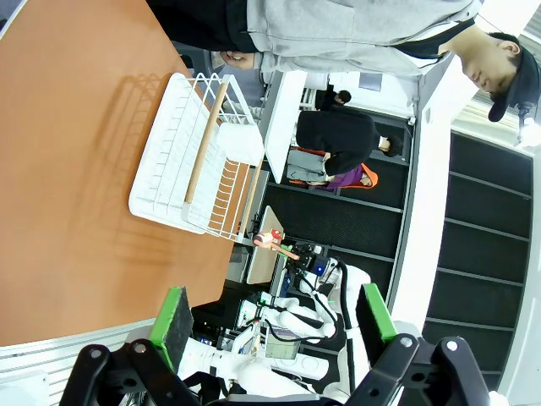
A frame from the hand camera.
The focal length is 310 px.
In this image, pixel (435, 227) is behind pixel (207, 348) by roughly 2.98 m.
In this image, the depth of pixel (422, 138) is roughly 4.34 m.
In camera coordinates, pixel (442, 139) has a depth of 4.28 m.
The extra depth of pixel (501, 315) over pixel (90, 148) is 3.15 m.
